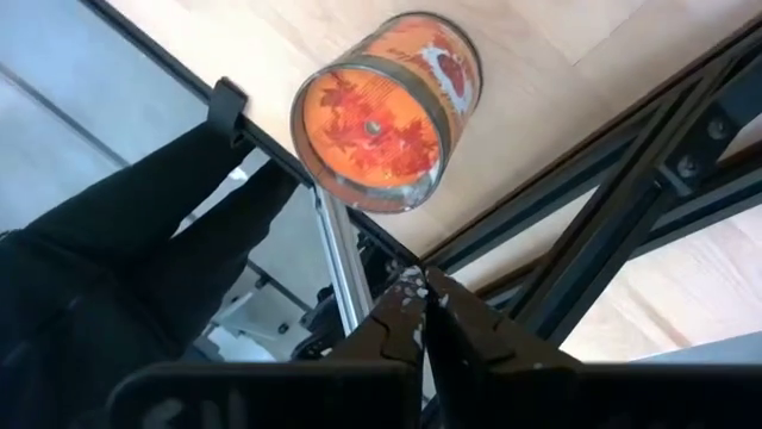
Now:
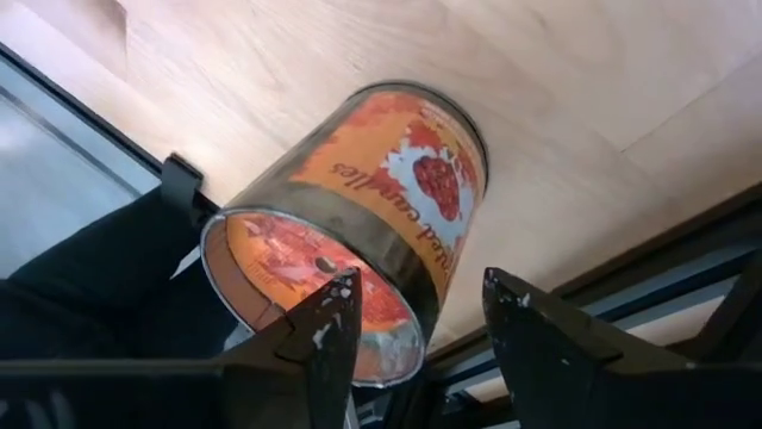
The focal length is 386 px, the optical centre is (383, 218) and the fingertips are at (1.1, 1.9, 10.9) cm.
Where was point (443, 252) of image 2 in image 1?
[455, 112]
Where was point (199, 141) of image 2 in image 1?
[249, 65]
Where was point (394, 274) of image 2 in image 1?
[430, 107]
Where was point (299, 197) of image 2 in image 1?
[371, 60]
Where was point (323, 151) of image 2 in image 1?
[379, 43]
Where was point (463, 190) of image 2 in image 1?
[466, 82]
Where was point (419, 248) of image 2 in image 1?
[443, 102]
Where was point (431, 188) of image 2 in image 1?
[448, 73]
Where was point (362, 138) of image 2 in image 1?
[403, 38]
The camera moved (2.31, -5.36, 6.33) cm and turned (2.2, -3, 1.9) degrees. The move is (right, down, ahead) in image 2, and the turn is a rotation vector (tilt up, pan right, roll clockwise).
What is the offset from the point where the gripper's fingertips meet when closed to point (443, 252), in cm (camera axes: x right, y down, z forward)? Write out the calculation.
Same point in image 1: (455, 112)
Lens distortion: small
With the camera's turn undone = (455, 112) rotated by (-2.2, 3, -1.9) degrees = (472, 124)
Disparity in y = 124 - 252 = -128 px
Pixels from centre = 124 - 218 = -94 px
Depth = (focal length · move down - pixels from centre · move ahead) / disparity = (386 · (-5.36) - (-94) · 6.33) / (-128) = (-2068.96 - (-595.02)) / (-128) = -1473.94 / (-128) = 11.5 cm
Right of the camera = (x - centre x) · depth / focal length = (443 - 383) · 11.5 / 386 = 1.8 cm
Down from the camera = (y - centre y) · depth / focal length = (252 - 218) · 11.5 / 386 = 1.0 cm
From the fingertips = (right, down, depth) - fingertips = (1.8, 1.0, 11.5) - (1.1, 1.9, 10.9) = (0.7, -0.9, 0.6) cm
Between the fingers? maybe
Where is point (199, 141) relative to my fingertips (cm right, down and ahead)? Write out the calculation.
Same point in image 1: (249, 65)
Lens distortion: small
With the camera's turn undone = (249, 65) rotated by (-2.2, 3, -1.9) degrees = (268, 88)
Disparity in x = 268 - 199 = 69 px
Pixels from centre = 268 - 383 = -115 px
Depth = (focal length · move right - pixels from centre · move ahead) / disparity = (386 · 2.31 - (-115) · 6.33) / 69 = (891.66 - (-727.95)) / 69 = 1619.61 / 69 = 23.5 cm
Right of the camera = (x - centre x) · depth / focal length = (199 - 383) · 23.5 / 386 = -11.2 cm
Down from the camera = (y - centre y) · depth / focal length = (141 - 218) · 23.5 / 386 = -4.7 cm
From the fingertips = (right, down, depth) - fingertips = (-11.2, -4.7, 23.5) - (1.1, 1.9, 10.9) = (-12.3, -6.6, 12.6) cm
Between the fingers? no
